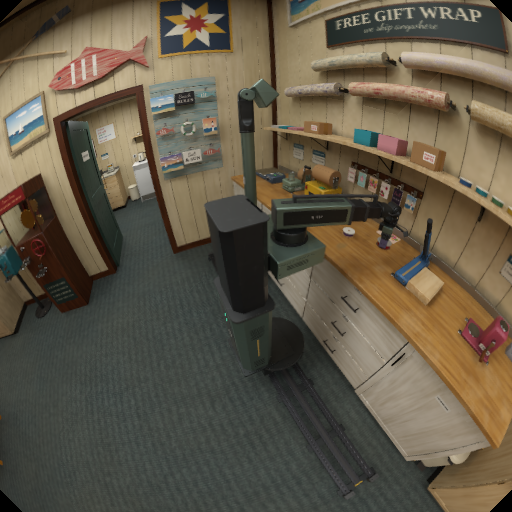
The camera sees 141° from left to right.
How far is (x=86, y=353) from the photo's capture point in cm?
145.5

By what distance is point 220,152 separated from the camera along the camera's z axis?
217.2 cm

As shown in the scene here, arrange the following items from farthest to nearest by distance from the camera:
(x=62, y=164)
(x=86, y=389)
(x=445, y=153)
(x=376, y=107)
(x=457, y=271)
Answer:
(x=62, y=164) > (x=86, y=389) > (x=376, y=107) > (x=457, y=271) > (x=445, y=153)

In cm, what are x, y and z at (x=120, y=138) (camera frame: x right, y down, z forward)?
(-320.1, -277.5, 365.4)

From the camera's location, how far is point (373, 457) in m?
0.79

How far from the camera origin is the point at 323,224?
0.80 m

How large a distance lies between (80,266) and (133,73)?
2.32 m

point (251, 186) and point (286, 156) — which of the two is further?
point (286, 156)

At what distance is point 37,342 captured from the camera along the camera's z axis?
1403mm

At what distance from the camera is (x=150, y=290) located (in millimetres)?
2154

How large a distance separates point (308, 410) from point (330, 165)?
2006 mm

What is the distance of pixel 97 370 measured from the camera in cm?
134.0

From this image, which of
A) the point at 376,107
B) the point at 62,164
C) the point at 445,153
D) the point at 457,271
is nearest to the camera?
the point at 445,153

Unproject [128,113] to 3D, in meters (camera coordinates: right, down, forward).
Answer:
(-2.949, -3.296, 3.396)

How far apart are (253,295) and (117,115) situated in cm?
528.3

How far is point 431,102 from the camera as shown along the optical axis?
58.7 cm

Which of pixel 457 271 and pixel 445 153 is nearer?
pixel 445 153

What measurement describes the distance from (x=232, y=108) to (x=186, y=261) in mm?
1924

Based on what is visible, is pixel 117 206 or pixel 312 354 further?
pixel 117 206

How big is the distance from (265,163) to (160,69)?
1728mm

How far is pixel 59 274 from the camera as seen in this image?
1.58 m

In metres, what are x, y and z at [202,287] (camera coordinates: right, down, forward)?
(-0.576, 0.339, 2.180)

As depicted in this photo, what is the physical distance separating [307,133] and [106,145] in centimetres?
478.6
